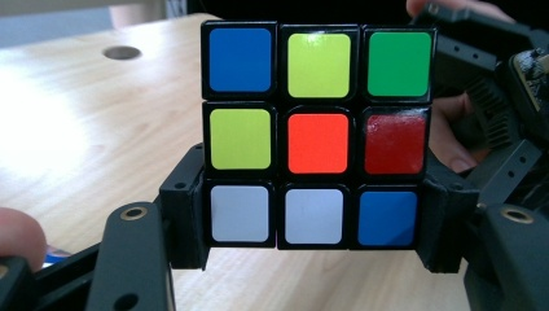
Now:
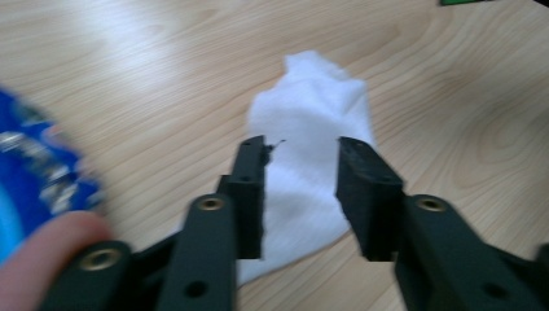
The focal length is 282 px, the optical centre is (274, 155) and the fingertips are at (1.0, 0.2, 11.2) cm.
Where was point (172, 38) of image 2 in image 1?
[115, 154]
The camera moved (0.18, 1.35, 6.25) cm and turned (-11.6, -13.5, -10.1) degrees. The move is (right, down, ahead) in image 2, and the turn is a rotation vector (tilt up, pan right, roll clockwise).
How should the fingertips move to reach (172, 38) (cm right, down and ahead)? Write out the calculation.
Same point in image 1: (115, 154)
Lens distortion: small
Without the rotation = (115, 154) rotated by (11.6, 13.5, 10.1) degrees = (197, 78)
Parallax in y = 78 - 38 = 40 px
Pixels from centre = 78 - 155 = -77 px
Depth = (focal length × move down - pixels from centre × move ahead) / parallax = (282 × 1.35 - (-77) × 6.25) / 40 = (380.7 - (-481.25)) / 40 = 861.95 / 40 = 21.5 cm
Right of the camera = (x - centre x) × depth / focal length = (172 - 274) × 21.5 / 282 = -7.8 cm
Down from the camera = (y - centre y) × depth / focal length = (38 - 155) × 21.5 / 282 = -8.9 cm
From the fingertips = (right, down, depth) - fingertips = (-7.8, -8.9, 21.5) - (1.0, 0.2, 11.2) = (-8.8, -9.1, 10.3) cm
If I closed now, would that point be between the fingertips? no
